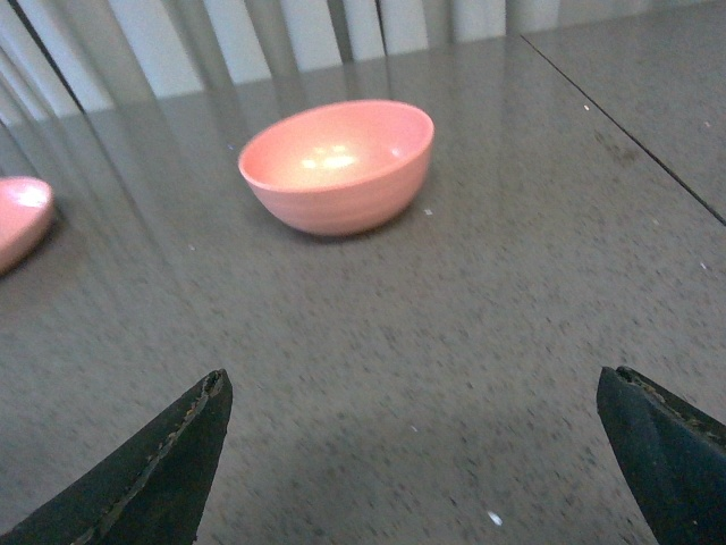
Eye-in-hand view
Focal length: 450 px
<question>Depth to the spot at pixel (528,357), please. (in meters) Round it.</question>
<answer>About 0.22 meters.</answer>
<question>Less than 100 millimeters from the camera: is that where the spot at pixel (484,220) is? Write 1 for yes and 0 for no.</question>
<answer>0</answer>
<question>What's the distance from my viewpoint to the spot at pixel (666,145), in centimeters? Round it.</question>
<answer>About 34 centimeters.</answer>
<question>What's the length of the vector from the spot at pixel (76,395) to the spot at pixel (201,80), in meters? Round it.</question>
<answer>About 0.58 meters.</answer>
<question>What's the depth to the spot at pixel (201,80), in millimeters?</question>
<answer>About 686 millimeters.</answer>
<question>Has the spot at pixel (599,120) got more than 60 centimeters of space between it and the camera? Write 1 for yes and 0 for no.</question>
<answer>0</answer>
